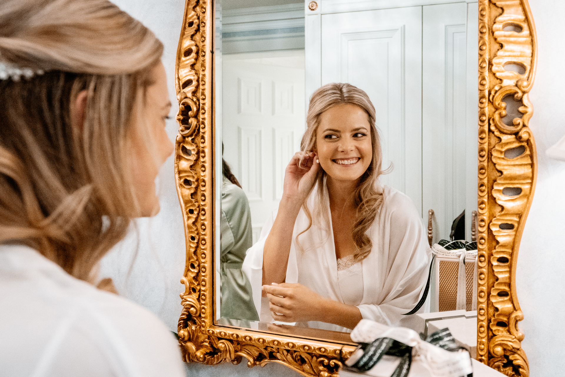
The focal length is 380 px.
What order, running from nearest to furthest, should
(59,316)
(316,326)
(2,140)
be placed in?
(59,316)
(2,140)
(316,326)

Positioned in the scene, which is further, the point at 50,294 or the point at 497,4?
the point at 497,4

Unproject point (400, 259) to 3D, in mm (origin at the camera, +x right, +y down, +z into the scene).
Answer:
(236, 143, 768)

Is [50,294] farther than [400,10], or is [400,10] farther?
[400,10]

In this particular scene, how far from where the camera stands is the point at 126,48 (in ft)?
2.53

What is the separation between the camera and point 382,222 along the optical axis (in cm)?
78

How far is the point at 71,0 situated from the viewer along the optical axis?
2.28 ft

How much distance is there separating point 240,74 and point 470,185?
20.6 inches

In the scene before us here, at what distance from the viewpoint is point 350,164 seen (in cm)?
78

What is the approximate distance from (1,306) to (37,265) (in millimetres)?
71

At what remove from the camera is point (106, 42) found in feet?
2.41

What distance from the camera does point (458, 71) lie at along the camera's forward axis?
709 mm

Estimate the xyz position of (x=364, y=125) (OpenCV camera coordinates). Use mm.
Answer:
(164, -126, 764)

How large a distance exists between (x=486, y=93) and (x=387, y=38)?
212 millimetres

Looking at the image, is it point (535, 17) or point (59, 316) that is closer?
point (59, 316)

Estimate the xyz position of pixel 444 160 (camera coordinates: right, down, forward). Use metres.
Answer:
(0.30, -0.05, 0.72)

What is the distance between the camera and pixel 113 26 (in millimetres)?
766

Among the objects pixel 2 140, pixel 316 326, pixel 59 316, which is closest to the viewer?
pixel 59 316

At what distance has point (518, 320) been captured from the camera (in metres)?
0.70

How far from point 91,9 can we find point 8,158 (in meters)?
0.32

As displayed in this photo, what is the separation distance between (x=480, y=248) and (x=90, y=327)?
0.67 m

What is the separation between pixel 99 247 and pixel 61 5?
47 cm

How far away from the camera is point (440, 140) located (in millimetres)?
720
